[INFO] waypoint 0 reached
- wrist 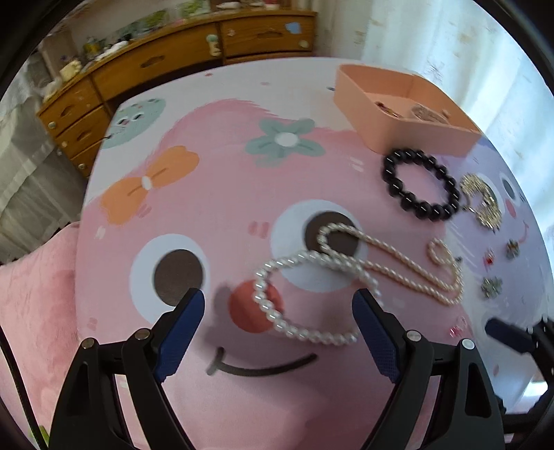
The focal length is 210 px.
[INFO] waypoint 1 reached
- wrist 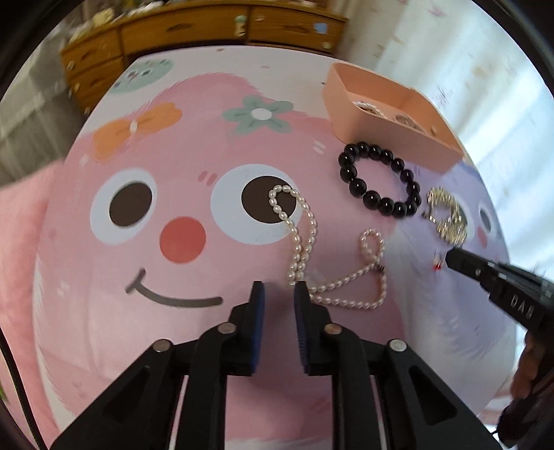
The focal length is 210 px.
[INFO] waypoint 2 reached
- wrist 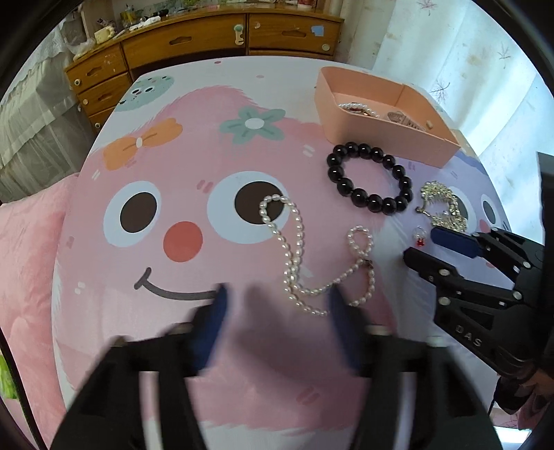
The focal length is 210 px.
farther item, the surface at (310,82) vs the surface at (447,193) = The surface at (310,82).
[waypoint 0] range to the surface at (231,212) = 6.2 inches.
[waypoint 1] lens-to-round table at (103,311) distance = 4.2 inches.
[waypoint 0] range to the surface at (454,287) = 5.0 inches.
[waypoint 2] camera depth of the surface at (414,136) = 7.0 inches.
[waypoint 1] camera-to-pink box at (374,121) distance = 6.4 inches.
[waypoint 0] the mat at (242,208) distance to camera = 6.2 inches.
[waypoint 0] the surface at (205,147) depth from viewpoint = 7.4 inches.
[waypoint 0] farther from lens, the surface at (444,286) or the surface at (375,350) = The surface at (444,286).
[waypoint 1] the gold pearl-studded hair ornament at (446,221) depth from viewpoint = 7.3 inches.
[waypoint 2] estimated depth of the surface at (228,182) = 7.1 inches.
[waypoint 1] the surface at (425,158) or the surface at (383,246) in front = The surface at (383,246).
